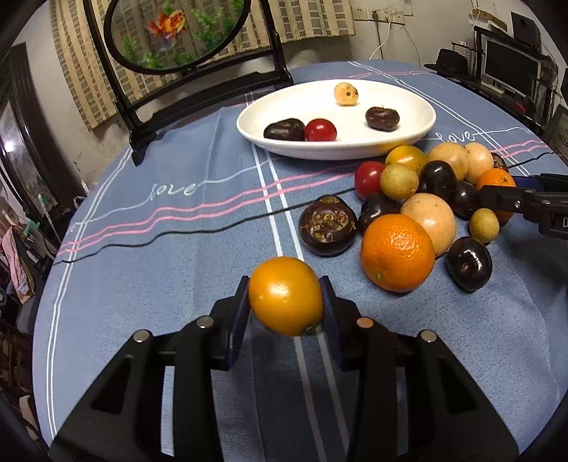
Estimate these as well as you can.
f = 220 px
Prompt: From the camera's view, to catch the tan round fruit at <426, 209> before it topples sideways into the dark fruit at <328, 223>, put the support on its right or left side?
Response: left

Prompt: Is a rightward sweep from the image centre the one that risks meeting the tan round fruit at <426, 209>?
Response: yes

